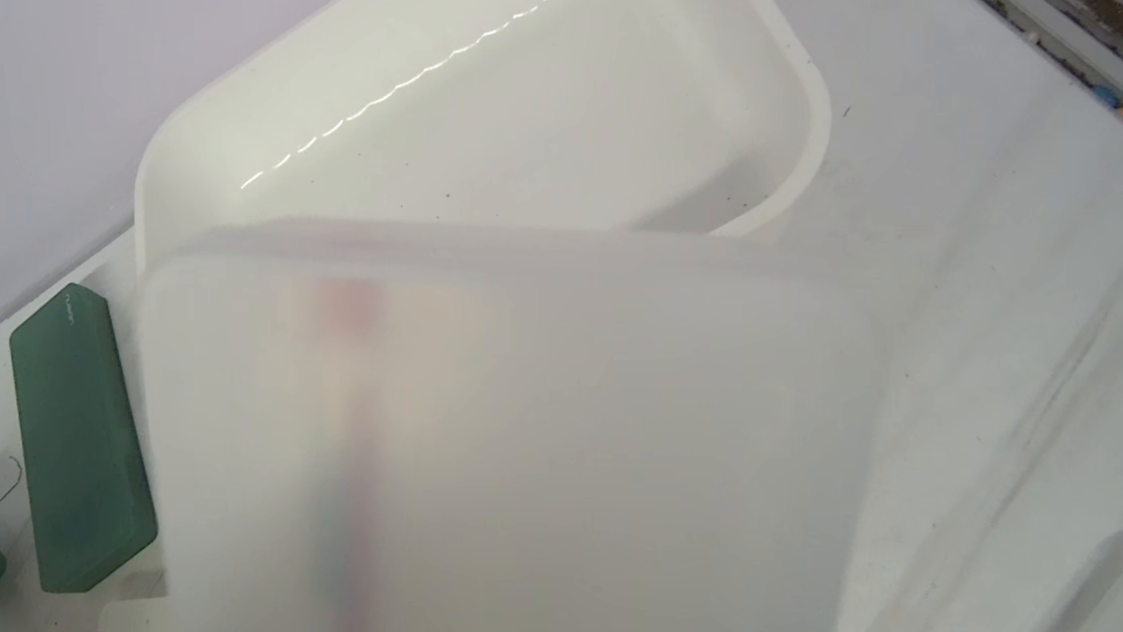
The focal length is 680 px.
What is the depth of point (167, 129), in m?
0.431
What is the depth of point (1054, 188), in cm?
29.4
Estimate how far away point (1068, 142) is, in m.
0.297
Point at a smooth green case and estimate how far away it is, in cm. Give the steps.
Pixel: (91, 503)
Opposite edges: (62, 290), (101, 580)
Apparent size = sqrt((101 - 62)**2 + (580 - 290)**2) = 293 px
True size ~ 19.8 cm
Distance from the camera = focal length * true size / apparent size = 680 * 19.8 / 293 = 46.0 cm
